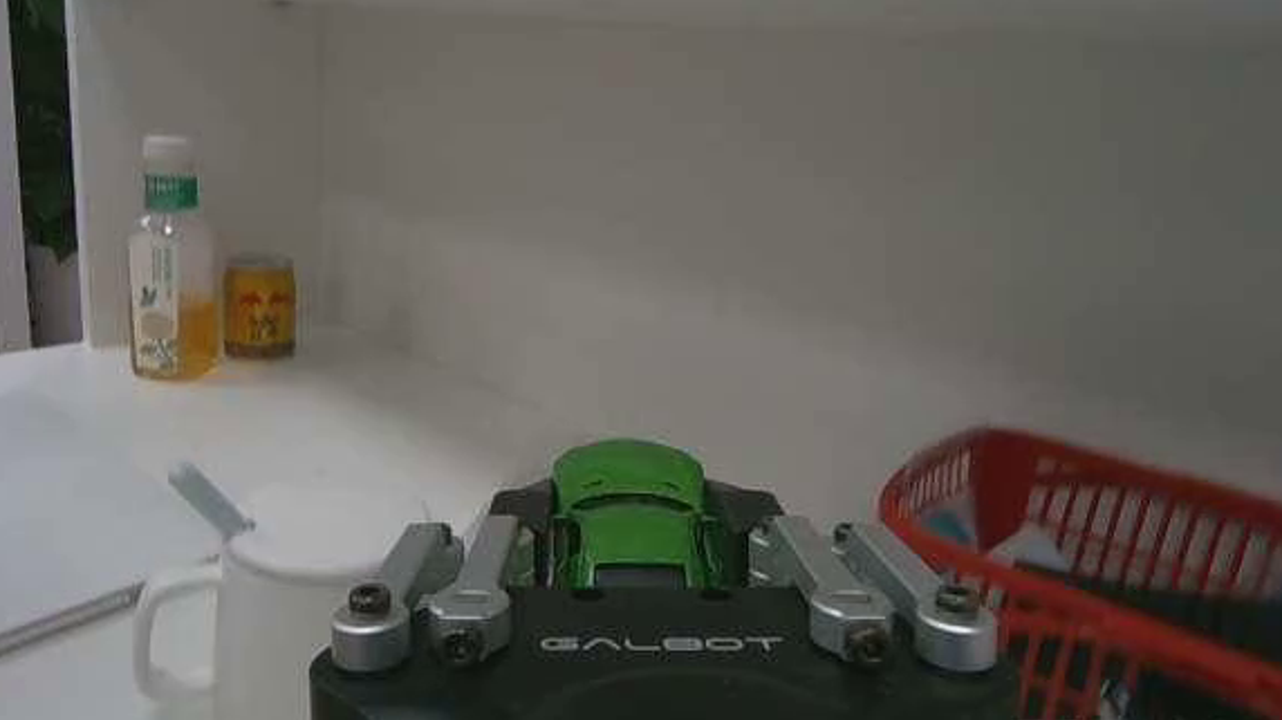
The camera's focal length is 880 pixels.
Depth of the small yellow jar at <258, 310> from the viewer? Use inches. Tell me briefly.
Measured from the camera, the small yellow jar at <258, 310> is 31.4 in away.

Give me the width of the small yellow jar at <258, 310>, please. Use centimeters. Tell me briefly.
The small yellow jar at <258, 310> measures 6.4 cm across.

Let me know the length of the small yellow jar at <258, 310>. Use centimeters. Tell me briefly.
At its longest, the small yellow jar at <258, 310> measures roughly 9.3 cm.

